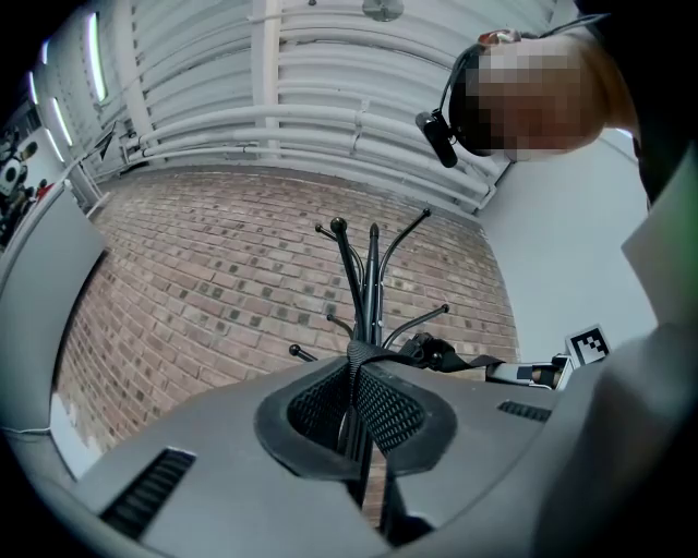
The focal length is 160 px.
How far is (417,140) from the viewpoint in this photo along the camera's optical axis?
0.769 m

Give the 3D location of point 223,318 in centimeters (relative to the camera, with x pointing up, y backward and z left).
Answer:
(-14.9, -50.6, 45.5)

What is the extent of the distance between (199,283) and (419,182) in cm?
141.3

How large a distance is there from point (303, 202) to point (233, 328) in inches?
29.66

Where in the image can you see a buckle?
(436,352)

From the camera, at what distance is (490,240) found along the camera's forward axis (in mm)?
1062

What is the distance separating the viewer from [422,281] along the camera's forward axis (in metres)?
0.737

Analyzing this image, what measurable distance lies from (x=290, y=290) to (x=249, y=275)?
0.627ft

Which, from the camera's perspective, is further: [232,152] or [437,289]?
[232,152]

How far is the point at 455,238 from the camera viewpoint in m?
0.982

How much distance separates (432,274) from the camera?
2.531 ft

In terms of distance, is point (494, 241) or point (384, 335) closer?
point (384, 335)

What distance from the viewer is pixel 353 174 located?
1.147m

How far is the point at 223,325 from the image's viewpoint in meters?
0.496

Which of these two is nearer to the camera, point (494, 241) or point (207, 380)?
point (207, 380)

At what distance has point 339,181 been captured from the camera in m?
1.093

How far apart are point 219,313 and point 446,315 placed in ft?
3.048

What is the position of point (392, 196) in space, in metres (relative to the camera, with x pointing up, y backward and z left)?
(0.589, -1.098, -0.317)
